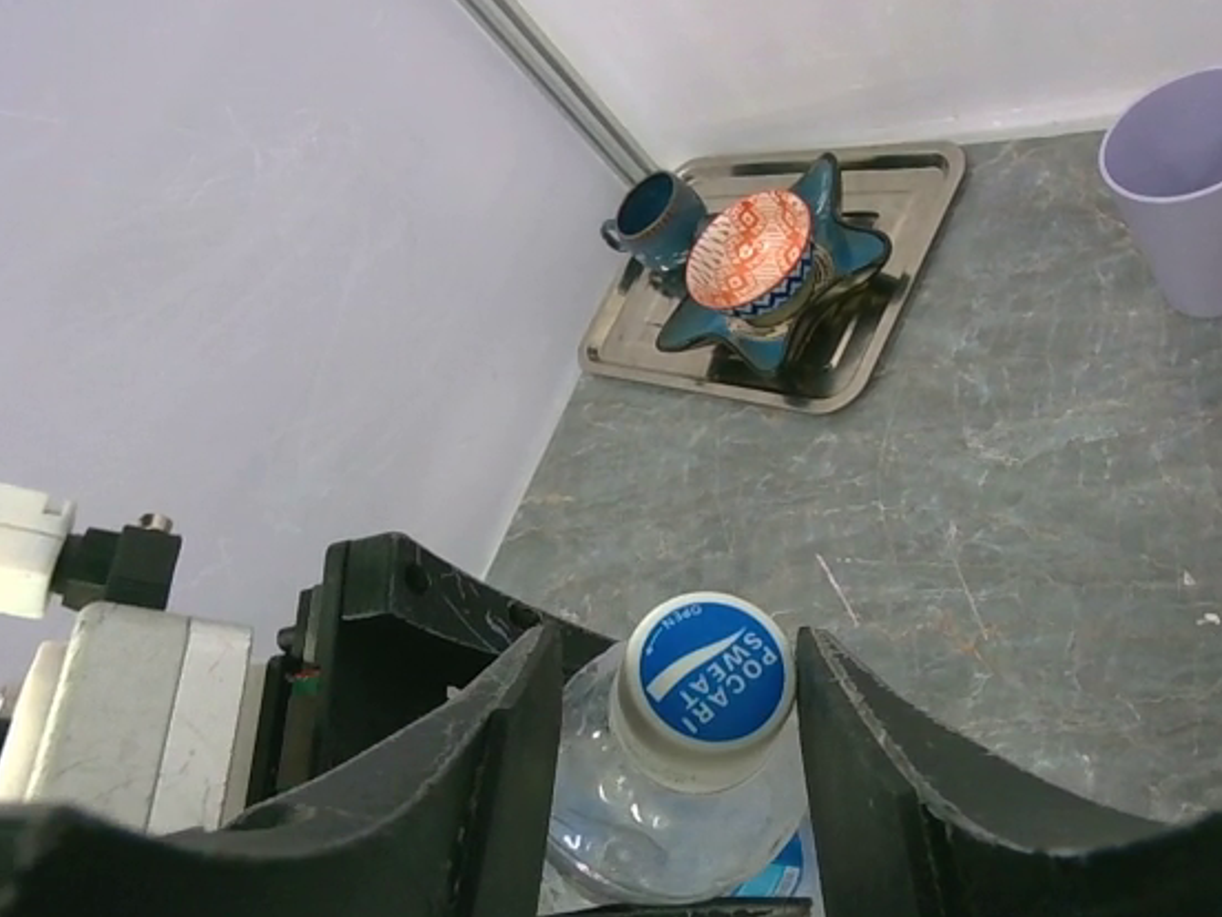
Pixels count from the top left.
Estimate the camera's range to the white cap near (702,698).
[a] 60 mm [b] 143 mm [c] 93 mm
[b] 143 mm
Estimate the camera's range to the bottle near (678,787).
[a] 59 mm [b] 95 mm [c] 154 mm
[c] 154 mm
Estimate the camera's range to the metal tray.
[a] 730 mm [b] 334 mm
[a] 730 mm
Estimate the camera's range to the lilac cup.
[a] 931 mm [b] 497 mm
[b] 497 mm
